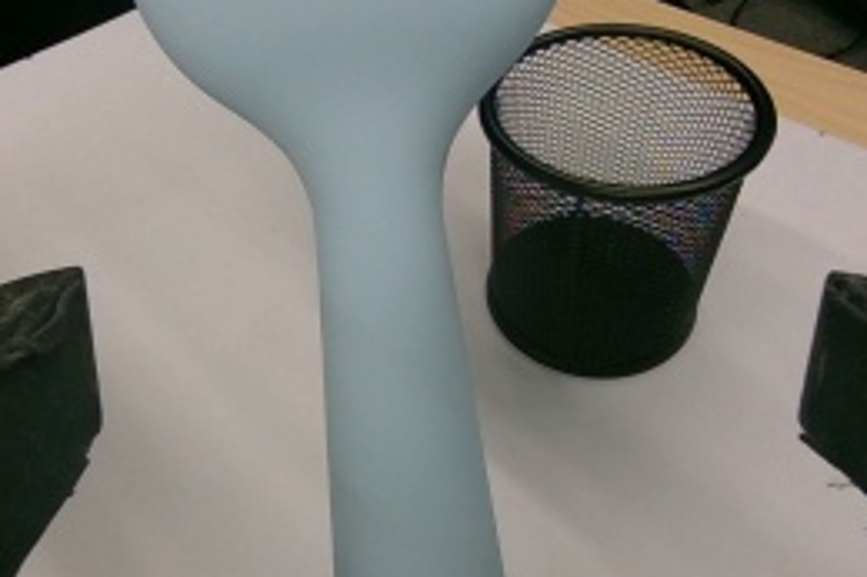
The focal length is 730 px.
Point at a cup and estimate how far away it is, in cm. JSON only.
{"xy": [625, 111], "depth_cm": 27.1}
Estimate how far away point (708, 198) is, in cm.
20.9
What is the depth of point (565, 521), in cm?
23.7
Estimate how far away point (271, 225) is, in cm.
34.6
